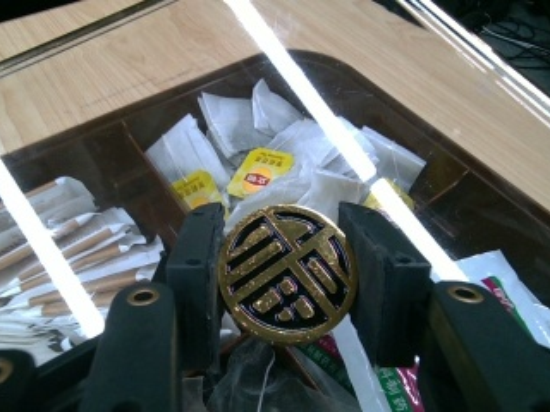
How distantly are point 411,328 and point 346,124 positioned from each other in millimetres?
152

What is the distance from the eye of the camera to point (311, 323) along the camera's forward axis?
0.08 metres

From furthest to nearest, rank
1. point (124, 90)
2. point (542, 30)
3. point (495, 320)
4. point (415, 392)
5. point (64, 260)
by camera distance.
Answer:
point (542, 30)
point (124, 90)
point (64, 260)
point (415, 392)
point (495, 320)

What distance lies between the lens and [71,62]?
30.2 centimetres

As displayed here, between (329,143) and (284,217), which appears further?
(329,143)

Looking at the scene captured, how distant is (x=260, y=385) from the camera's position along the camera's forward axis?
12.6 cm

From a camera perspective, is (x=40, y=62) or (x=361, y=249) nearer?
(x=361, y=249)

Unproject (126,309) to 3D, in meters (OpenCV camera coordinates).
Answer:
(-0.026, 0.018, 0.063)

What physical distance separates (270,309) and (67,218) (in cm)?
12.9

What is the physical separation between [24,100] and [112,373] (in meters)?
0.30

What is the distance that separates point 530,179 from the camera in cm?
27.0

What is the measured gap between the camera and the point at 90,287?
150mm

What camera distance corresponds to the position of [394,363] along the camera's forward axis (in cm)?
8.0

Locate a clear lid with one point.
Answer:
(100, 102)

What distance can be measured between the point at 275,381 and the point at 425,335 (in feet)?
0.23

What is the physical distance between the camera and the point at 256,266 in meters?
0.09

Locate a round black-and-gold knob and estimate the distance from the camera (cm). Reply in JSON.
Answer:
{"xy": [287, 273], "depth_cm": 8.7}

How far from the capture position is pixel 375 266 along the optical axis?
7.9 cm

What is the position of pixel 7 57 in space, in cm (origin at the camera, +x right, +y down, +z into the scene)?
(-22.7, -12.7, 29.9)
